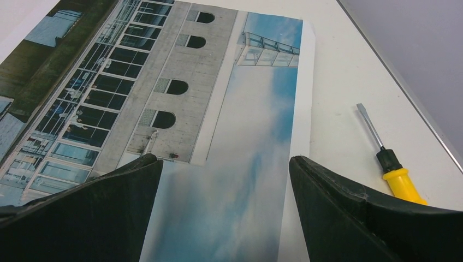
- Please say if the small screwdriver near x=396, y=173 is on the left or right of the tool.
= right
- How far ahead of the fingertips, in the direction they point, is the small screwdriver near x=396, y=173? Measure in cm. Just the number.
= 1.5
